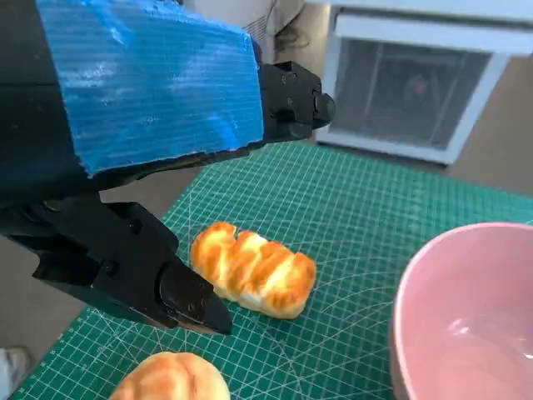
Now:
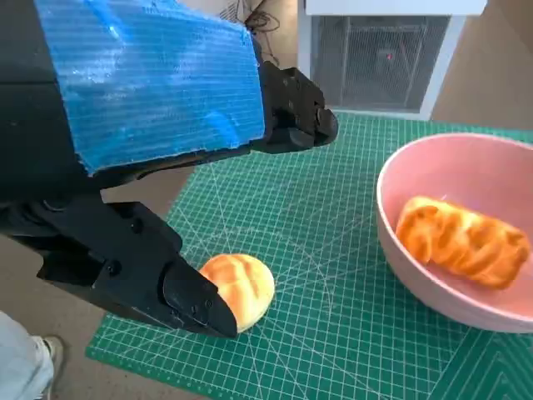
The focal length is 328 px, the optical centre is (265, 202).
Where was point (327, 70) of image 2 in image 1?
[351, 95]
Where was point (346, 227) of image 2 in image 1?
[345, 323]
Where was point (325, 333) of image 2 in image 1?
out of view
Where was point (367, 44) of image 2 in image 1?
[397, 73]
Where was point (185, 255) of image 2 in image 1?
[126, 333]
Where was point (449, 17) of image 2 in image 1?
[490, 55]
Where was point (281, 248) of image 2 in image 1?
[253, 343]
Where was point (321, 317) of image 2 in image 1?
out of view
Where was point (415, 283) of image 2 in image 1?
out of view
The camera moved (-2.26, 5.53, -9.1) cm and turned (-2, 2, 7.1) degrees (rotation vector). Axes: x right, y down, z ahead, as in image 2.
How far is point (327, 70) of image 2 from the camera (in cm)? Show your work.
Same point in image 1: (351, 95)
Lens distortion: small
Corrected for the turn = (351, 95) rotated by (2, -2, -7.1) degrees = (325, 74)
Shift in y = 74 - 70 = 4 px, too small to triangulate
Depth: about 143.5 cm
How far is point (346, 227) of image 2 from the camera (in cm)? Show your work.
Same point in image 1: (345, 323)
Lens distortion: small
Corrected for the turn = (345, 323) rotated by (2, -2, -7.1) degrees = (345, 299)
Shift in y = 299 - 227 = 72 px
Pixels from centre = 299 - 202 = 97 px
Depth = (focal length * move down - pixels from centre * move ahead) / shift = (328 * 5.53 - 97 * (-9.1)) / 72 = (1813.84 - (-882.7)) / 72 = 2696.54 / 72 = 37.5 cm
